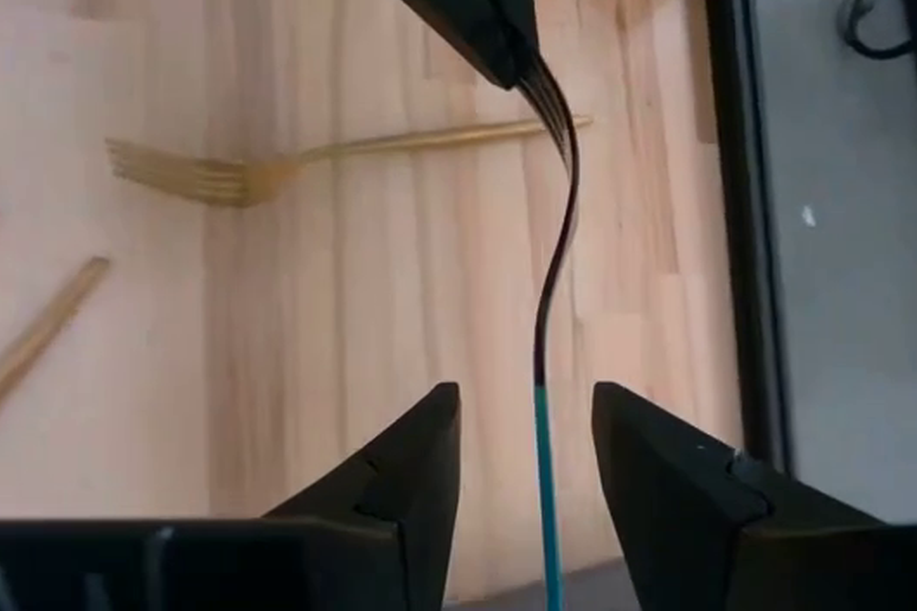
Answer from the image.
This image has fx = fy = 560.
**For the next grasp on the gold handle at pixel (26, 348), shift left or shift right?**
The gold handle at pixel (26, 348)? left.

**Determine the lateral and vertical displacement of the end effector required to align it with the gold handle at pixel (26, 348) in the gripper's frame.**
It's 16.6cm left and 2.4cm down.

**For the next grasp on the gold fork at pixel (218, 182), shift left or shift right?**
The gold fork at pixel (218, 182)? left.

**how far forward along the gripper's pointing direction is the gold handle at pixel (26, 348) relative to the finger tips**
7.6cm forward.

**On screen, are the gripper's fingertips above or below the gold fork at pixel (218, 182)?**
In the image, the gripper's fingertips are below the gold fork at pixel (218, 182).

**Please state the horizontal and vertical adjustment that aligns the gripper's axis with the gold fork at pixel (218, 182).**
The gripper should go 11.2cm left and 2.5cm up.

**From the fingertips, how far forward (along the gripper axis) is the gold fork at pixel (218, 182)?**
The gold fork at pixel (218, 182): 12.2cm.

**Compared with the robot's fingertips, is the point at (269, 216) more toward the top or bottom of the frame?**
The point at (269, 216) is nearer the top of the frame than the robot's fingertips.

